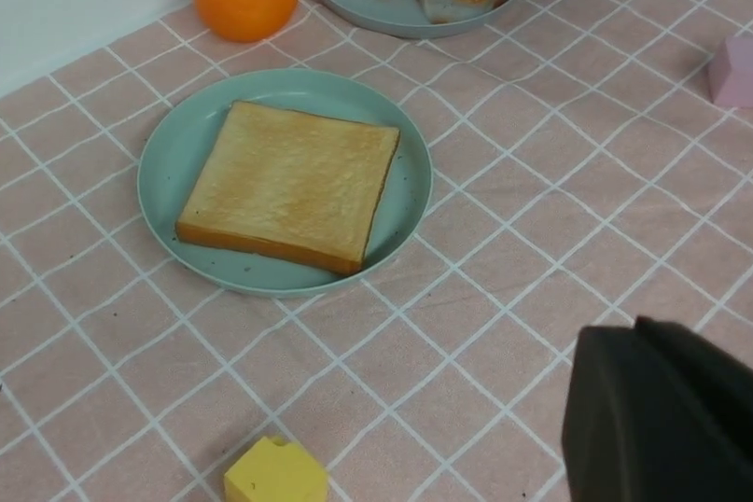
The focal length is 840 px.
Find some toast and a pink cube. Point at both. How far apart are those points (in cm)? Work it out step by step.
Toast: at (286, 192), depth ≈ 53.1 cm
Pink cube: at (746, 62), depth ≈ 60.4 cm
Offset across the image ≈ 33.9 cm
Depth offset = 60.4 − 53.1 = 7.3 cm
Straight-line distance = √(offset across the image² + depth offset²) = √(33.9² + 7.3²) = 34.7 cm
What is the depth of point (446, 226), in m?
0.56
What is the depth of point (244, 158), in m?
0.55
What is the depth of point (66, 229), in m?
0.55
